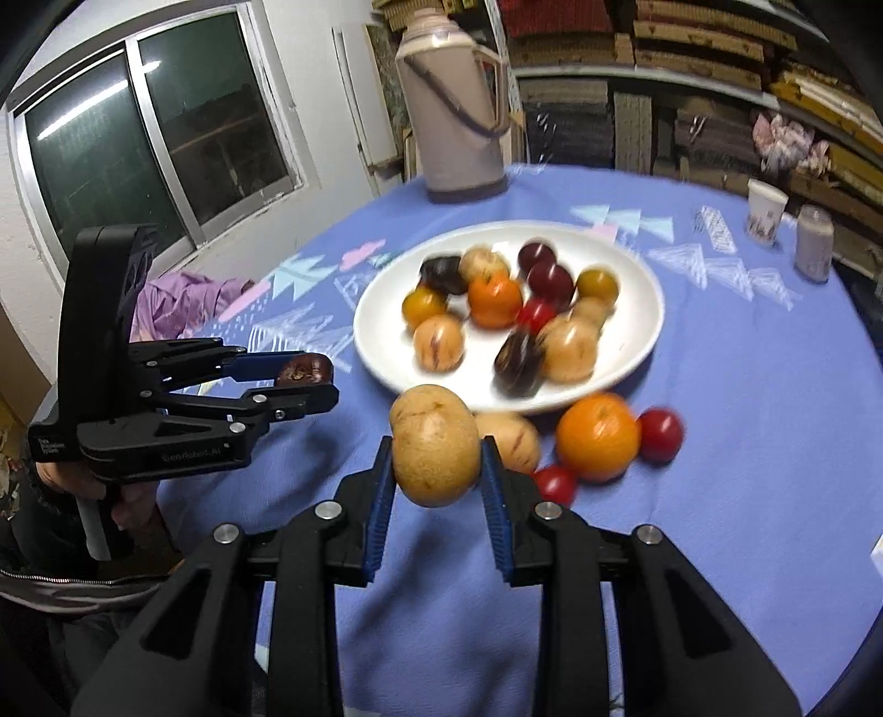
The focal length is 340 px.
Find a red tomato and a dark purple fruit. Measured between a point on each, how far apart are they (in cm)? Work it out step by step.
Red tomato: pixel (660, 424), depth ~ 15.6 cm
Dark purple fruit: pixel (440, 272), depth ~ 25.1 cm
Gap in the image plane ~ 15.9 cm
Depth gap = 25.1 - 15.6 = 9.5 cm
Distance = sqrt(gap in the image plane**2 + depth gap**2) = sqrt(15.9**2 + 9.5**2) = 18.5 cm
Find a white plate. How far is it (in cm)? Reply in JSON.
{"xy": [633, 330], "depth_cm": 22.5}
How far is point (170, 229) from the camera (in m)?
0.949
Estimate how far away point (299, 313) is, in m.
0.382
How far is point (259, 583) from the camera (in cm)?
6.2
